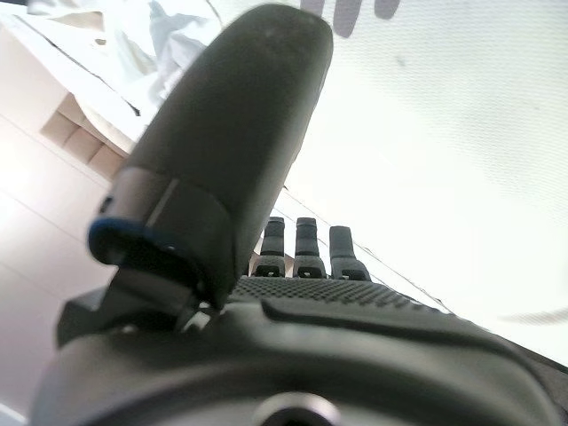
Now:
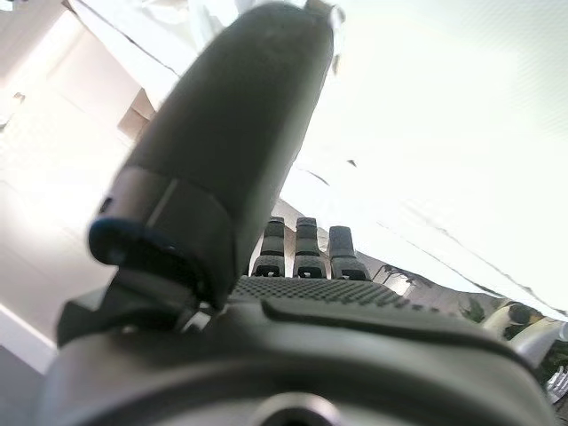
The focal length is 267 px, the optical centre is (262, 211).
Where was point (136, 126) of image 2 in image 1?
[63, 130]
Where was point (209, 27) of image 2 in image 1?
[126, 54]
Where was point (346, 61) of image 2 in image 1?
hidden
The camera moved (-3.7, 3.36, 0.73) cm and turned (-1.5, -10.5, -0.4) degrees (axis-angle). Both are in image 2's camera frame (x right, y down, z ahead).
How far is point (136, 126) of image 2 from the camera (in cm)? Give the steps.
Match in image 1: (63, 130)
Lens distortion: small
Without the rotation = (63, 130) rotated by (1.5, 10.5, 0.4) degrees = (130, 130)
Disparity in x = 130 - 136 = -6 px, too small to triangulate
Depth by eye ~ 170.9 cm
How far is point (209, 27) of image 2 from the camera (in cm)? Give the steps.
Match in image 1: (126, 54)
Lens distortion: small
Without the rotation = (126, 54) rotated by (1.5, 10.5, 0.4) degrees = (182, 55)
Disparity in y = 55 - 27 = 28 px
Pixels from centre = 55 - 211 = -156 px
Depth = (focal length * move down - pixels from centre * move ahead) / disparity = (267 * 3.36 - (-156) * 0.73) / 28 = (897.12 - (-113.88)) / 28 = 1011 / 28 = 36.1 cm
